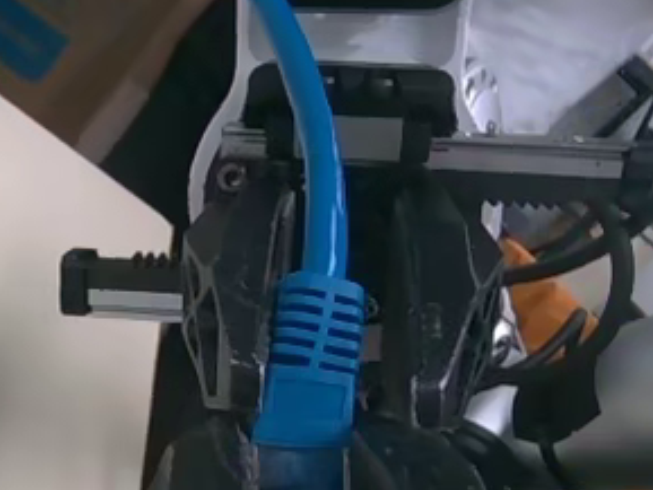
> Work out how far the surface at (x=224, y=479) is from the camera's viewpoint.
~3.0 in.
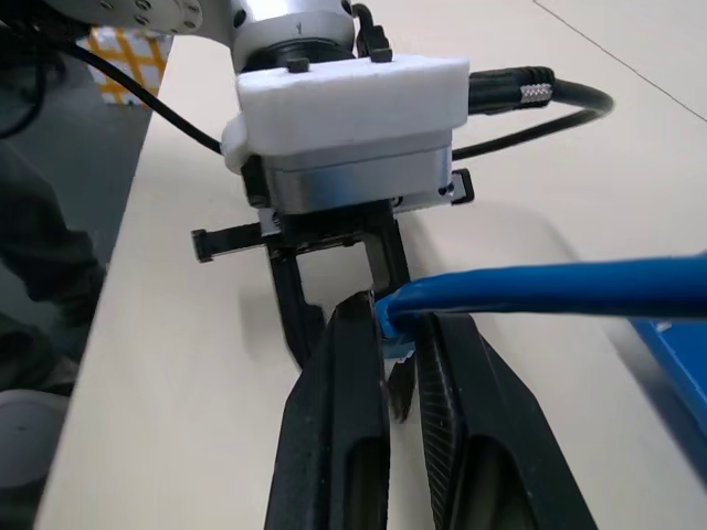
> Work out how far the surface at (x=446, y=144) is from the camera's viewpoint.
~4.0 in.
